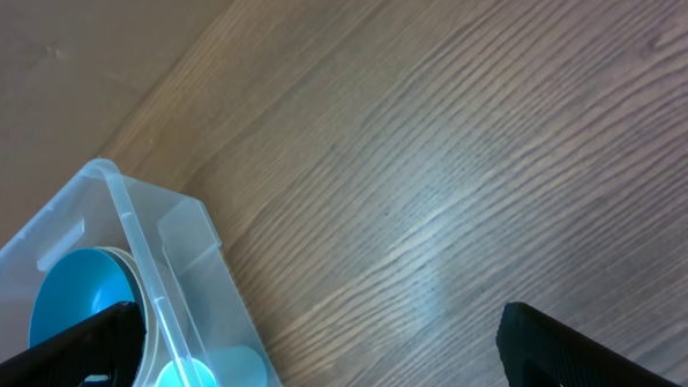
Would a 400 millimeters advance of the TCP along its approach vector fall short of the blue bowl near x=89, y=282? Yes or no?
Answer:
no
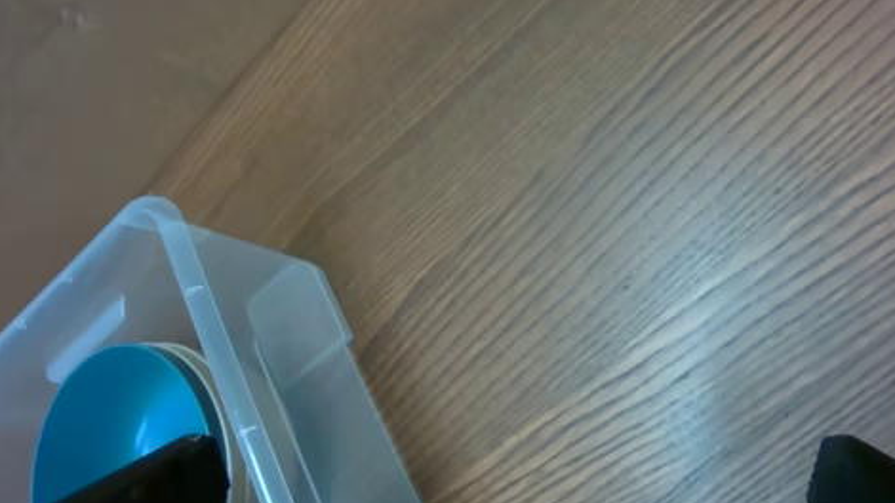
Would a 510 millimeters advance of the TCP along its approach vector fall short of the blue bowl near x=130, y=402? Yes or no?
Answer:
no
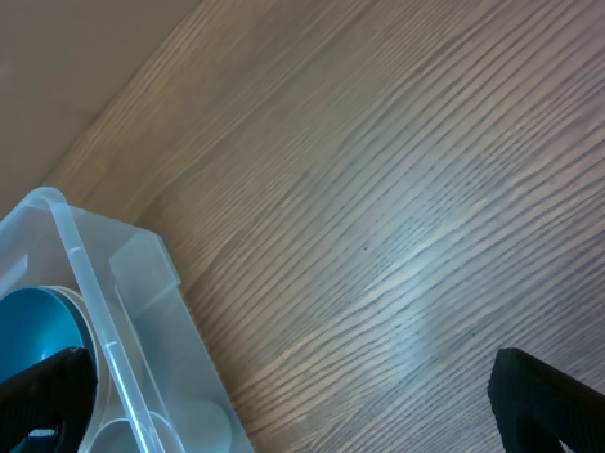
Would a 400 millimeters advance of the TCP along its approach vector fall short of the blue bowl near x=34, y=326? Yes or no?
Answer:
no
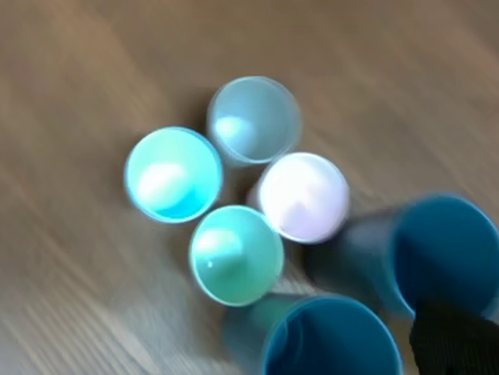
Would a 300 millimeters advance of the TCP along its approach vector fall short of the dark blue cup near x=418, y=252? Yes or no?
Answer:
no
